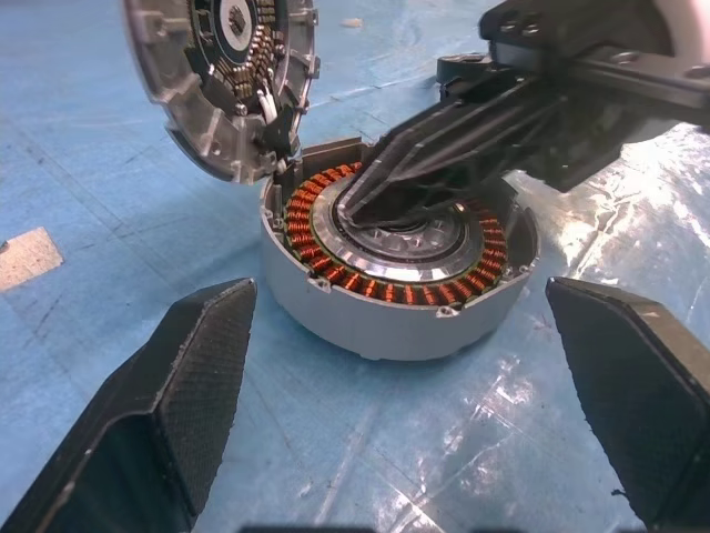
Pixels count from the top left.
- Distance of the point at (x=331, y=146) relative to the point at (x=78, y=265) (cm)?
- 10.0 centimeters or so.
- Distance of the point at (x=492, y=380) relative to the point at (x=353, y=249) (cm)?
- 6.4 centimeters or so.
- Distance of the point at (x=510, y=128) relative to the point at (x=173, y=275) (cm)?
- 12.1 centimeters or so.
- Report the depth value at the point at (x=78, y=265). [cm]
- Roughly 15.2 centimeters.
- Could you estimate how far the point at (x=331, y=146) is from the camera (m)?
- Around 0.165 meters.
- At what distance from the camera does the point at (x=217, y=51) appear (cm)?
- Depth: 12.0 centimeters.
